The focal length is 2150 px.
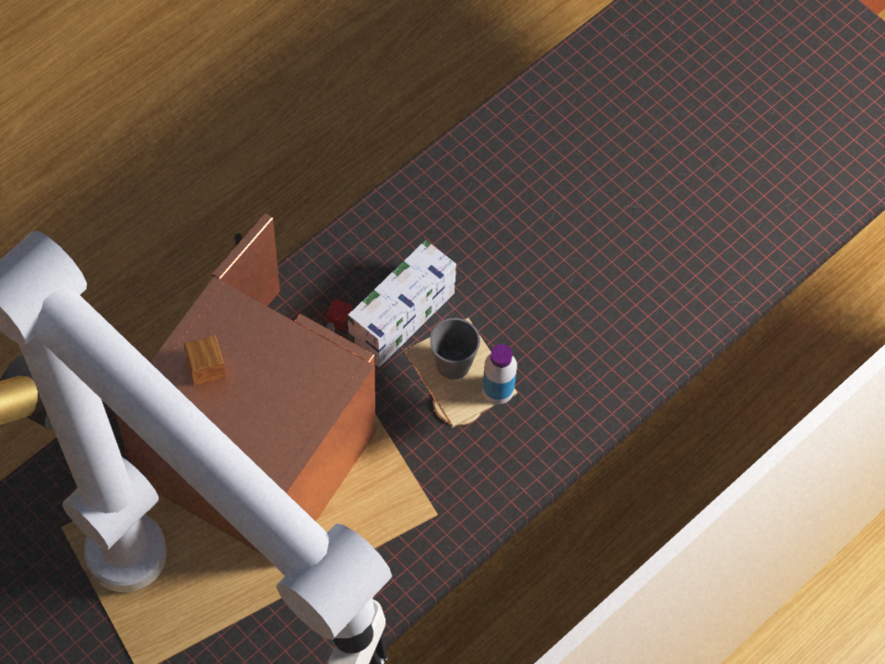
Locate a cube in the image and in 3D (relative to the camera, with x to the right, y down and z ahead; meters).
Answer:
(339, 314), at (-0.153, -0.025, 3.197)

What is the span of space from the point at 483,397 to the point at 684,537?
0.426 metres

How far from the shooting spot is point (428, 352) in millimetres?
3085

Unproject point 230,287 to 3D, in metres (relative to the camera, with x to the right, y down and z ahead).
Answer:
(-0.294, -0.062, 2.992)

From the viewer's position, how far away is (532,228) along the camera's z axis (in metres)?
3.308

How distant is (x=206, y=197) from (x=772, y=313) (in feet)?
3.628

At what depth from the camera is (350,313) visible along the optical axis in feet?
10.269

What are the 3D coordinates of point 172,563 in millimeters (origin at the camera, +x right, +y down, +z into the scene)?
(-382, 328, 3044)

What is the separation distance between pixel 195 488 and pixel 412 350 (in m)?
0.773

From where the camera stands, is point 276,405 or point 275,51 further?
point 275,51

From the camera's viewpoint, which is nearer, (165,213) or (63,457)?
(63,457)

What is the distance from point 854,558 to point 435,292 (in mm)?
1106

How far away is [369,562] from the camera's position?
2345 mm

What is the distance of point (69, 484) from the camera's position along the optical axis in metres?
3.099

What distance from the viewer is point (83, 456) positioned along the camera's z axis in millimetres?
2678

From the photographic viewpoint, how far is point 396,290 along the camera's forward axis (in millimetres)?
3148

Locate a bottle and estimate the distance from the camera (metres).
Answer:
[499, 374], 2.974 metres

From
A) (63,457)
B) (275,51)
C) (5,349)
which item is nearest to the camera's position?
(63,457)

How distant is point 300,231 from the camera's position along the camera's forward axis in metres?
4.132
